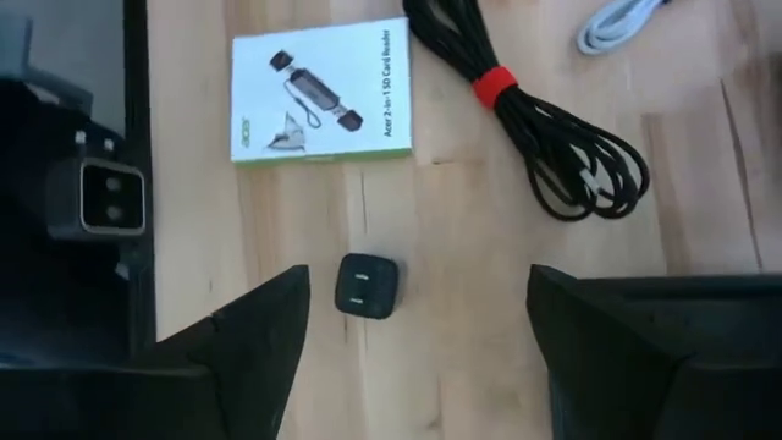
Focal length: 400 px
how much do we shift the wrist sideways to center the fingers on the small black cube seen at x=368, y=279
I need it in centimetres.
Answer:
From here, 2.2 cm to the left.
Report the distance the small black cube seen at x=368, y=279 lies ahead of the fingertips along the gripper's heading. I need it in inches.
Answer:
The small black cube seen at x=368, y=279 is 3.4 in ahead.
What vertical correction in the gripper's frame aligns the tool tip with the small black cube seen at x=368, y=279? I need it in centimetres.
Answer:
The up/down offset of the small black cube seen at x=368, y=279 from the tool axis, in the end effector's frame, is 4.5 cm down.
